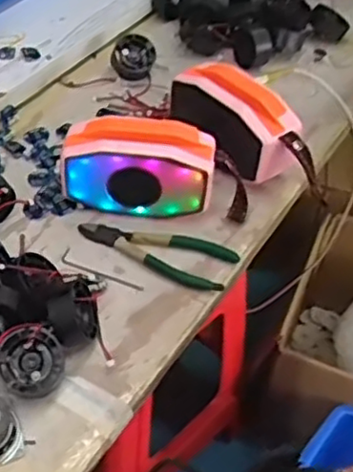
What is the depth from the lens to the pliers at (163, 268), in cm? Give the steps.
Edge pixels: (78, 225), (235, 263)
Actual span across the view: about 15.3 cm
Apparent span = sqrt((235 - 78)^2 + (263 - 225)^2) = 162 px
Focal length: about 690 px
Distance = focal length * actual span / apparent span = 690 * 15.3 / 162 = 65.2 cm
